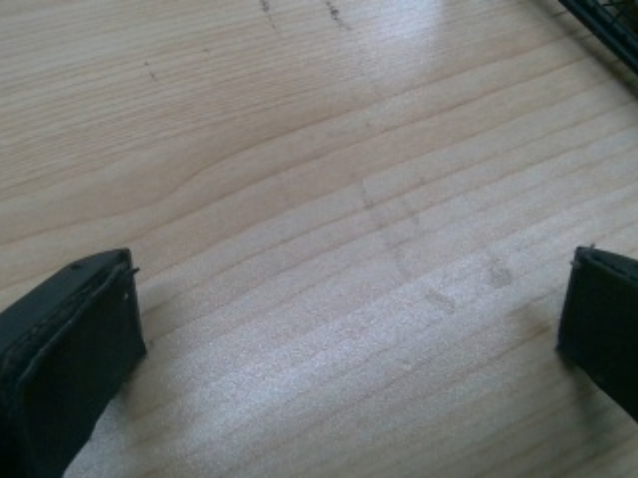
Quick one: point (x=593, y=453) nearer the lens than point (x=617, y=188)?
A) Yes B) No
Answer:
A
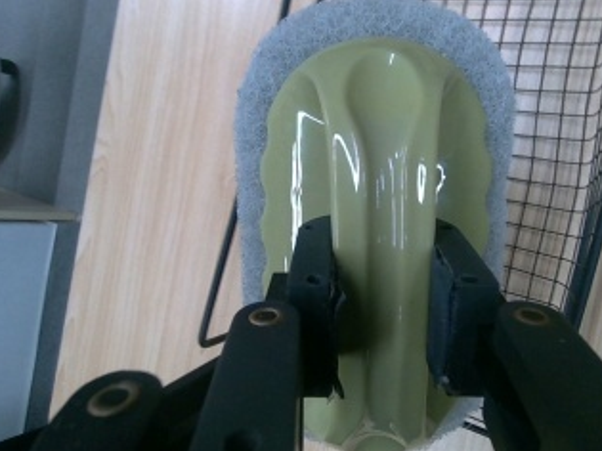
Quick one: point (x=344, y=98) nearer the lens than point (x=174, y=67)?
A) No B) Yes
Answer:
B
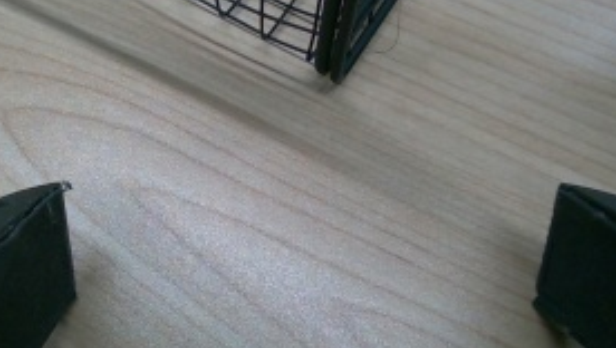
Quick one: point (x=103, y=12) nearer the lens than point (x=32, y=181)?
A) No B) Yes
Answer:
A
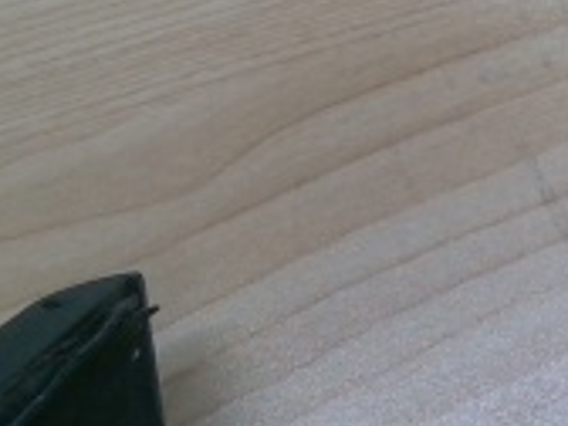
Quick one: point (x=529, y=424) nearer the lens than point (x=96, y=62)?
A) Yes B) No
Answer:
A
